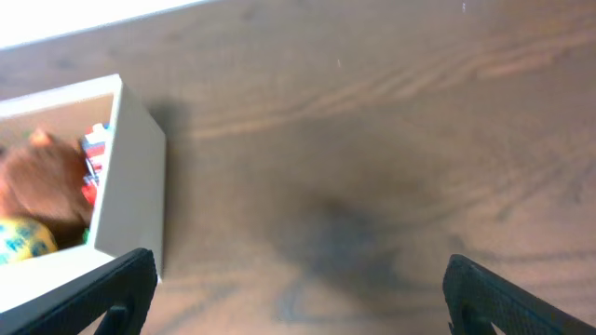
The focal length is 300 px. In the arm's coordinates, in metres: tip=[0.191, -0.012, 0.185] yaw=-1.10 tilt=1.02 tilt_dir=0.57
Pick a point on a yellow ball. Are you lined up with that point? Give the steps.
Yellow ball: pixel (28, 242)
Spot straight below the gripper: (329, 332)
Gap right in the picture ≈ -0.238 m
Gap up in the picture ≈ 0.058 m
Picture right, in the arm's axes = (cos(yaw), sin(yaw)) = (cos(-1.10), sin(-1.10)) = (0.454, -0.891)
Picture up, in the arm's axes = (-sin(yaw), cos(yaw)) = (0.891, 0.454)
Move = gap right * picture right + gap up * picture up = -0.238 * (0.454, -0.891) + 0.058 * (0.891, 0.454) = (-0.056, 0.238) m
New position = tip + move = (0.191, -0.012) + (-0.056, 0.238) = (0.135, 0.226) m
Distance to move = sqrt((-0.056)^2 + 0.238^2) = 0.244 m
Lined up (within 0.02 m)? 0.244 >= 0.02, so no
